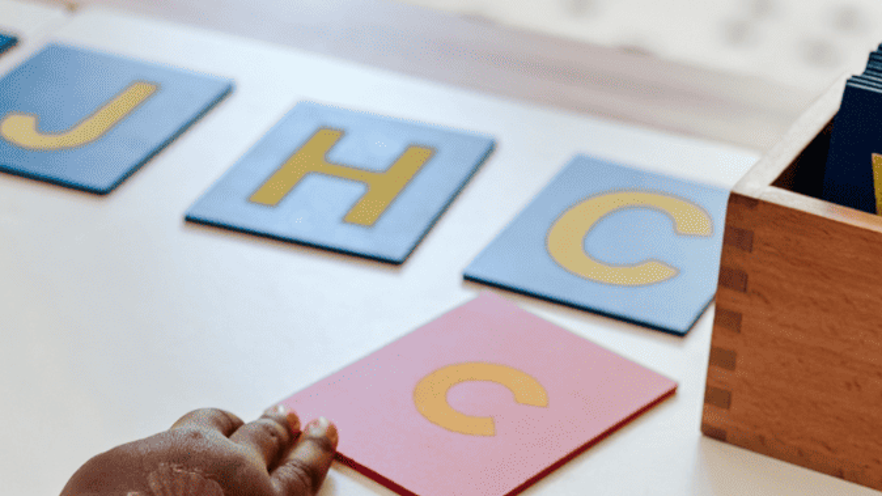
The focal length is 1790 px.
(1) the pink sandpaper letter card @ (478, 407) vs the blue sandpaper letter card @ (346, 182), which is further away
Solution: The blue sandpaper letter card
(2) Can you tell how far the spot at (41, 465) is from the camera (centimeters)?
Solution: 67.5 cm
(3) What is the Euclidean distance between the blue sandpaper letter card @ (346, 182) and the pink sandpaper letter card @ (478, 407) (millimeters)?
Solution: 186 mm
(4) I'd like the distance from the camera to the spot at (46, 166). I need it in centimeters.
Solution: 84.5 cm
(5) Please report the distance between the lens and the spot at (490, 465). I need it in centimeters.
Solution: 68.6 cm
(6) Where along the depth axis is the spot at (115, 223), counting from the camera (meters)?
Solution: 0.814 m
